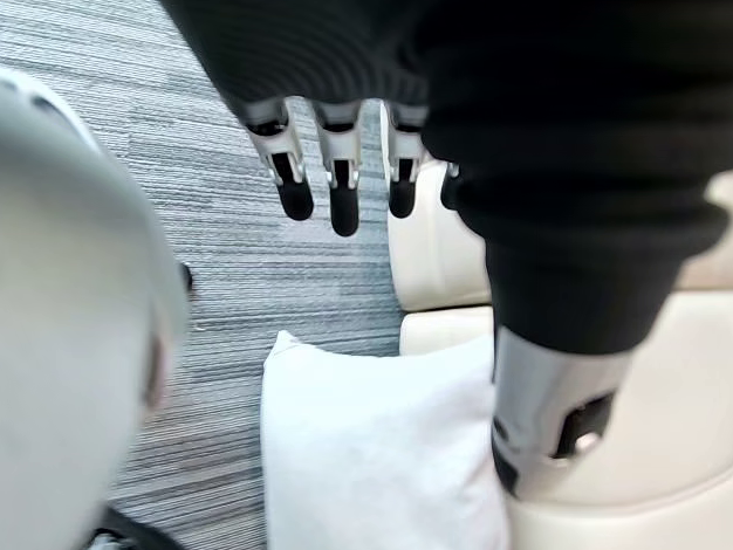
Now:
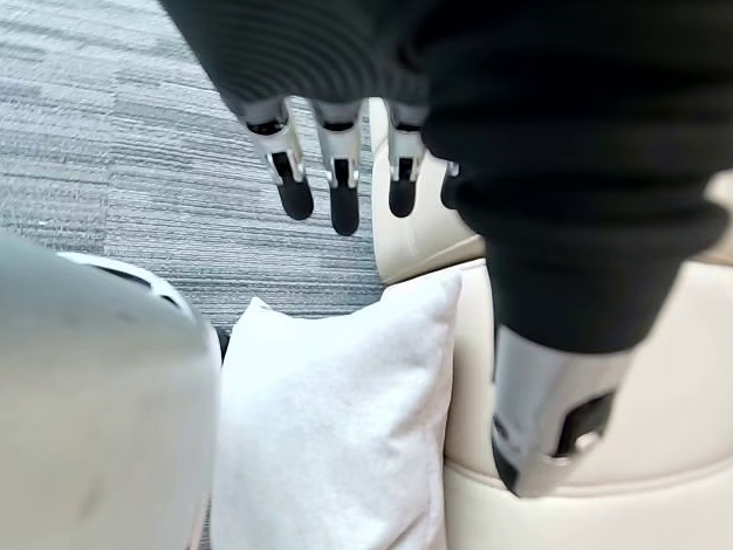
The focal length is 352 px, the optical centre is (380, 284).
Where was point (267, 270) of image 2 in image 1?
[291, 303]
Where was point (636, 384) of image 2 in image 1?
[665, 418]
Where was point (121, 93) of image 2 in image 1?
[134, 133]
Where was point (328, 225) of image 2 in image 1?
[343, 252]
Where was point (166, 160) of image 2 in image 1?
[186, 201]
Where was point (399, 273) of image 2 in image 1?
[424, 305]
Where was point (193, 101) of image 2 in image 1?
[208, 138]
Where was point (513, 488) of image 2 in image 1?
on the gripper
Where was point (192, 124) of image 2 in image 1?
[209, 162]
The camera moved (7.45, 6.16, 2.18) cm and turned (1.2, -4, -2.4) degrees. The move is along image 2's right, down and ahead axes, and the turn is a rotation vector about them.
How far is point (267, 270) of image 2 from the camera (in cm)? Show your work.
In image 1: (291, 303)
Lens distortion: small
Corrected for the turn = (291, 303) rotated by (-1.2, 4, 2.4) degrees = (316, 307)
Disparity in x = 316 - 267 = 49 px
Pixels from centre = 316 - 380 = -64 px
Depth = (focal length · move right - pixels from centre · move ahead) / disparity = (352 · 7.45 - (-64) · 2.18) / 49 = (2622.4 - (-139.52)) / 49 = 2761.92 / 49 = 56.4 cm
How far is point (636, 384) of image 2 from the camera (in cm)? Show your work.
In image 1: (665, 418)
Lens distortion: small
Corrected for the turn = (665, 418) rotated by (-1.2, 4, 2.4) degrees = (704, 448)
Disparity in x = 704 - 636 = 68 px
Pixels from centre = 704 - 380 = 324 px
Depth = (focal length · move right - pixels from centre · move ahead) / disparity = (352 · 7.45 - 324 · 2.18) / 68 = (2622.4 - 706.32) / 68 = 1916.08 / 68 = 28.2 cm
